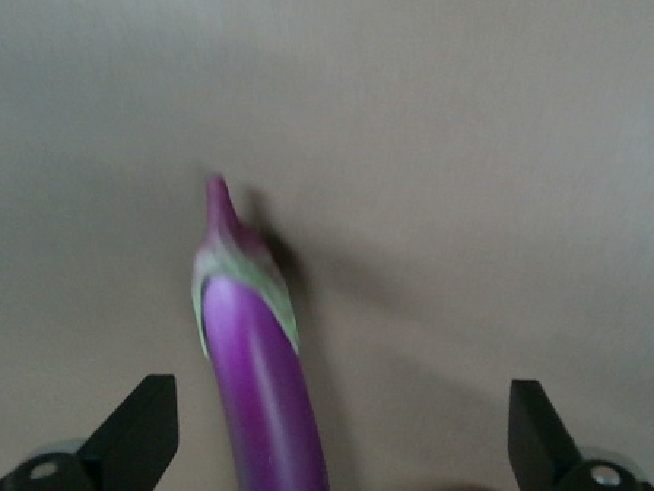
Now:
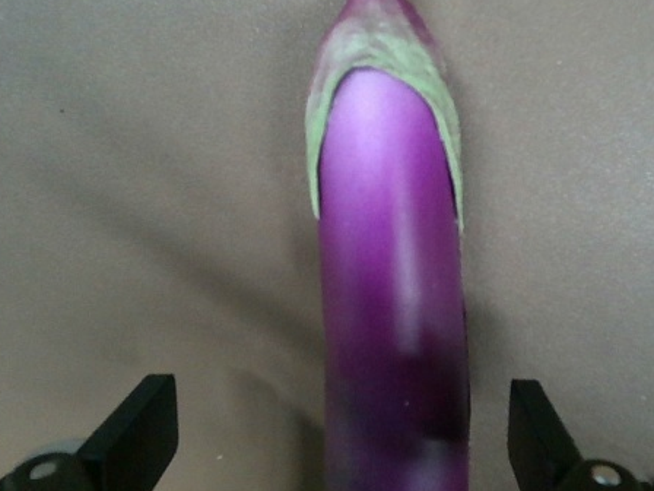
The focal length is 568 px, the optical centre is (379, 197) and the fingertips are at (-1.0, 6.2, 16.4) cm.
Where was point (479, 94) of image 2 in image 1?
[305, 256]
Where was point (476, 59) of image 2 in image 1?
[300, 236]
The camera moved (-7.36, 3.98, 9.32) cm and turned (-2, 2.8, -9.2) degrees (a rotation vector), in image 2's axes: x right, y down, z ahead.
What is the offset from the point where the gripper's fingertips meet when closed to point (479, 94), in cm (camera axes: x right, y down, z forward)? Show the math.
In image 1: (305, 256)
Lens distortion: small
Corrected for the turn = (305, 256) rotated by (2, -2.8, 9.2) degrees = (270, 222)
Parallax in x = 270 − 479 = -209 px
Pixels from centre = 270 − 379 = -109 px
Depth = (focal length × move right − pixels from centre × move ahead) / parallax = (568 × (-7.36) − (-109) × 9.32) / (-209) = (-4180.48 − (-1015.88)) / (-209) = -3164.6 / (-209) = 15.1 cm
Right of the camera = (x − centre x) × depth / focal length = (479 − 379) × 15.1 / 568 = 2.7 cm
Down from the camera = (y − centre y) × depth / focal length = (94 − 197) × 15.1 / 568 = -2.7 cm
Offset = (right, down, depth) − fingertips = (2.7, -2.7, 15.1) − (-1.0, 6.2, 16.4) = (3.7, -8.9, -1.3) cm
If I closed now, would that point be between the fingertips? no
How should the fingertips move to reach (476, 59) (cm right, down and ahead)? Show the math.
In image 1: (300, 236)
Lens distortion: small
Corrected for the turn = (300, 236) rotated by (2, -2.8, 9.2) degrees = (268, 201)
Parallax in x = 268 − 476 = -208 px
Pixels from centre = 268 − 379 = -111 px
Depth = (focal length × move right − pixels from centre × move ahead) / parallax = (568 × (-7.36) − (-111) × 9.32) / (-208) = (-4180.48 − (-1034.52)) / (-208) = -3145.96 / (-208) = 15.1 cm
Right of the camera = (x − centre x) × depth / focal length = (476 − 379) × 15.1 / 568 = 2.6 cm
Down from the camera = (y − centre y) × depth / focal length = (59 − 197) × 15.1 / 568 = -3.7 cm
Offset = (right, down, depth) − fingertips = (2.6, -3.7, 15.1) − (-1.0, 6.2, 16.4) = (3.6, -9.9, -1.3) cm
If I closed now, would that point be between the fingertips? no
